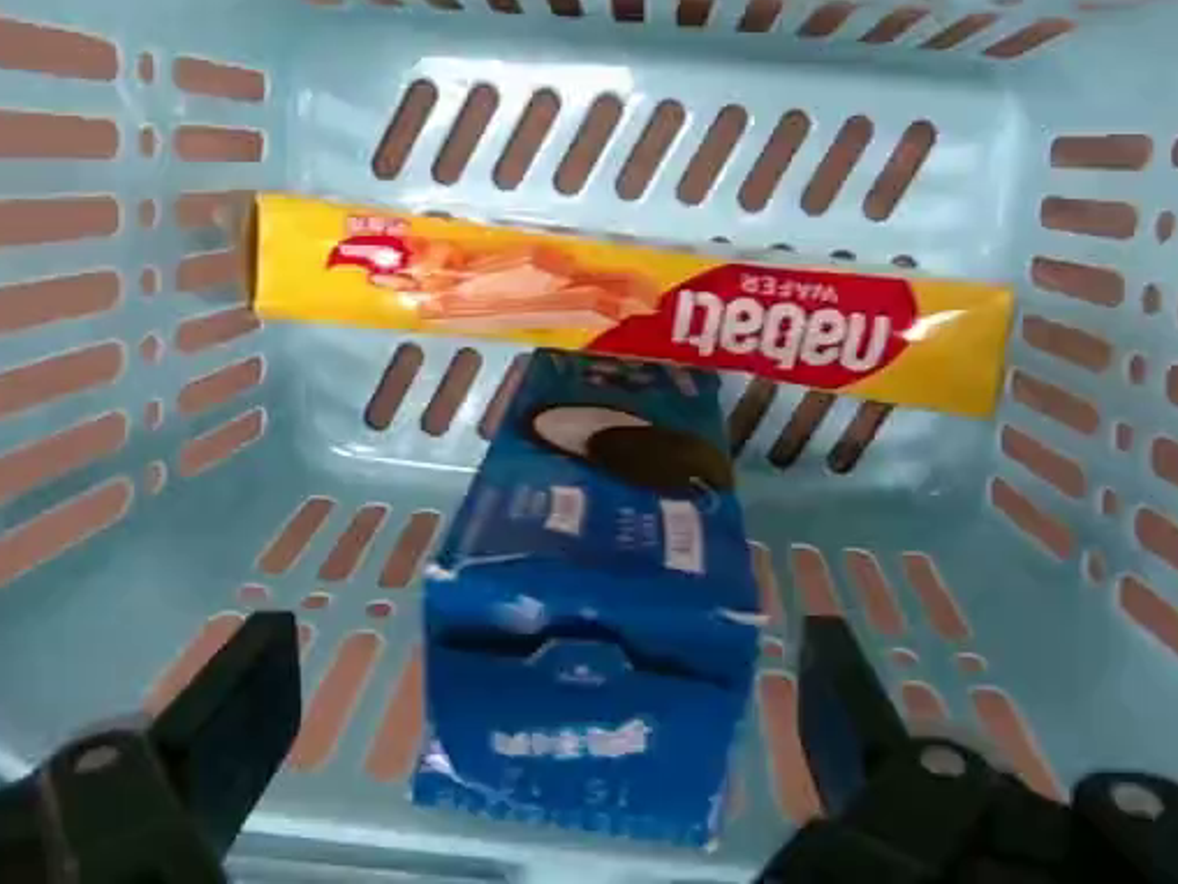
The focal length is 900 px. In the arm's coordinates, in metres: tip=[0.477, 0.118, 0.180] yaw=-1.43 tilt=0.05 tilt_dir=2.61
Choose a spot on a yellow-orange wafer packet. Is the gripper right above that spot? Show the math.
Yellow-orange wafer packet: pixel (621, 295)
Going straight down, the gripper lands at: (555, 620)
Gap right in the picture ≈ 0.010 m
Gap up in the picture ≈ 0.050 m
Picture right, in the arm's axes = (cos(yaw), sin(yaw)) = (cos(-1.43), sin(-1.43)) = (0.140, -0.990)
Picture up, in the arm's axes = (-sin(yaw), cos(yaw)) = (0.990, 0.140)
Move = gap right * picture right + gap up * picture up = 0.010 * (0.140, -0.990) + 0.050 * (0.990, 0.140) = (0.051, -0.003) m
Goal = tip + move = (0.477, 0.118) + (0.051, -0.003) = (0.528, 0.115) m
Length of the move = sqrt(0.051^2 + (-0.003)^2) = 0.051 m
Lined up (within 0.02 m)? 0.051 >= 0.02, so no
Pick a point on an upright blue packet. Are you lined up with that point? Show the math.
Upright blue packet: pixel (586, 642)
Going straight down, the gripper lands at: (555, 620)
Gap right in the picture ≈ 0.005 m
Gap up in the picture ≈ -0.005 m
Picture right, in the arm's axes = (cos(yaw), sin(yaw)) = (cos(-1.43), sin(-1.43)) = (0.140, -0.990)
Picture up, in the arm's axes = (-sin(yaw), cos(yaw)) = (0.990, 0.140)
Move = gap right * picture right + gap up * picture up = 0.005 * (0.140, -0.990) + (-0.005) * (0.990, 0.140) = (-0.004, -0.006) m
Goal = tip + move = (0.477, 0.118) + (-0.004, -0.006) = (0.473, 0.112) m
Length of the move = sqrt((-0.004)^2 + (-0.006)^2) = 0.007 m
Lined up (within 0.02 m)? 0.007 < 0.02, so yes
